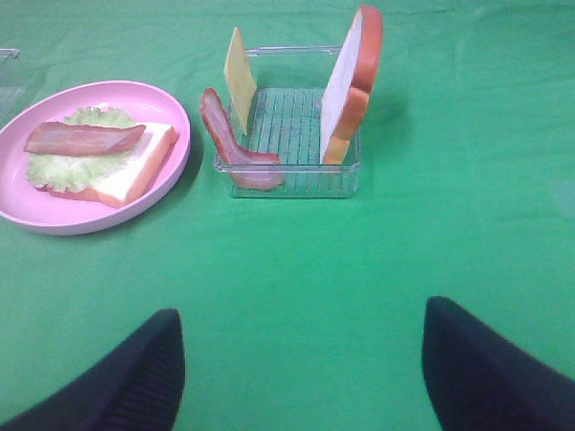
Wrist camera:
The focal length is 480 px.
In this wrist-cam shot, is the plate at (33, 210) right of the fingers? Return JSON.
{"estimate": false}
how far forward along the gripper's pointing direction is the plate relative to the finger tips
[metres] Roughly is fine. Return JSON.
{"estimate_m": 0.34}
